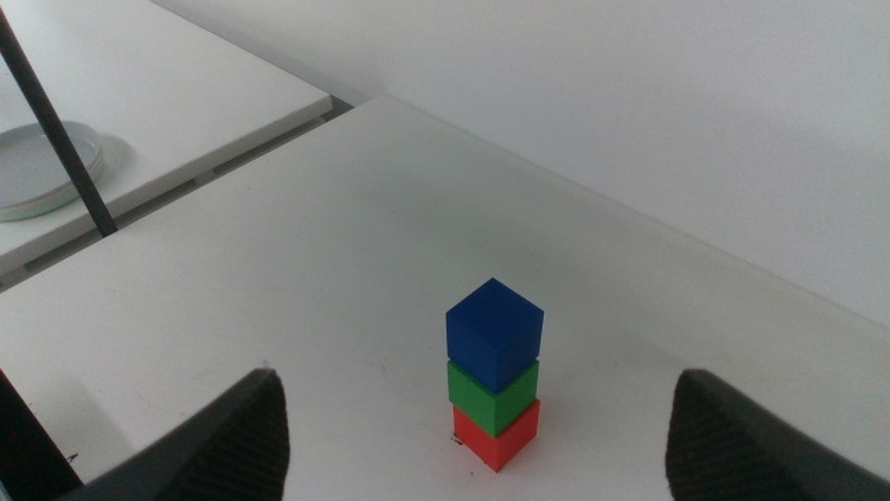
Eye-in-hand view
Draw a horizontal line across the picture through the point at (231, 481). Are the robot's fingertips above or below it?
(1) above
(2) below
(1)
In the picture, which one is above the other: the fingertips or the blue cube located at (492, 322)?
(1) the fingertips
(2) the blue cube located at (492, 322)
(2)
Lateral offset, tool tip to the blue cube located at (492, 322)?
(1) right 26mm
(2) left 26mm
(1)
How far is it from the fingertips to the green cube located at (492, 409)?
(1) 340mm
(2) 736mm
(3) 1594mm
(1)
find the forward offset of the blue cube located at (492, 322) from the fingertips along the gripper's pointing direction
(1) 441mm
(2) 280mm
(2)
